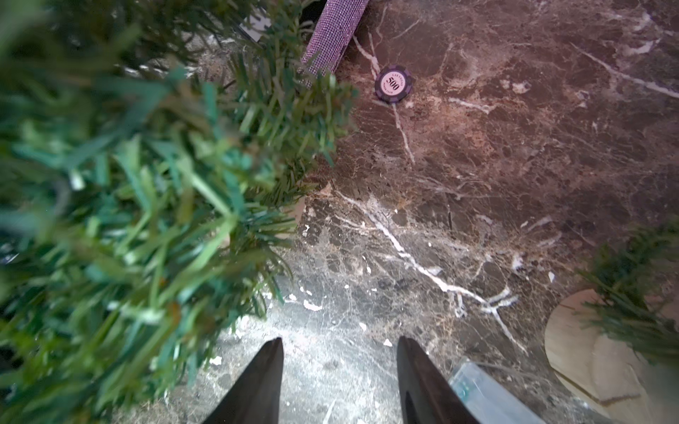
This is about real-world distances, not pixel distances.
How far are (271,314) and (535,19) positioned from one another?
0.409 metres

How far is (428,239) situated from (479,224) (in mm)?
51

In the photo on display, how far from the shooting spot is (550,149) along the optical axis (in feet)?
0.765

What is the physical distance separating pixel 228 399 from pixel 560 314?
0.270 metres

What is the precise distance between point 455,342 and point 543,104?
0.782 feet

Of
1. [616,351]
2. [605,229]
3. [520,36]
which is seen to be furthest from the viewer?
[520,36]

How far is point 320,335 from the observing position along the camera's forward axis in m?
0.253

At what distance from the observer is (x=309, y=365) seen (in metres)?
0.252

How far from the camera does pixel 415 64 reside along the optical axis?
10.51 inches

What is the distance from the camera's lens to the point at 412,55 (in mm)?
268

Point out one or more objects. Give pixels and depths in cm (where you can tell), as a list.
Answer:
- purple glittery cylinder [332, 33]: 25.6 cm
- wooden disc [573, 349]: 18.7 cm
- tree [128, 206]
- poker chip [393, 84]: 26.6 cm

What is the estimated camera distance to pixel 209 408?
0.266m

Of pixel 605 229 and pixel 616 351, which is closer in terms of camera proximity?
pixel 616 351

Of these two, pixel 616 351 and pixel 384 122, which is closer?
pixel 616 351

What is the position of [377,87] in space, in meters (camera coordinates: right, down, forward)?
(0.047, -0.138, 0.269)

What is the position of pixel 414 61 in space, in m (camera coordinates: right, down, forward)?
(0.088, -0.164, 0.267)

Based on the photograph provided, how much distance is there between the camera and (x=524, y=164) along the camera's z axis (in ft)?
0.774

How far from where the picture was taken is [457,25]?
26.3 centimetres
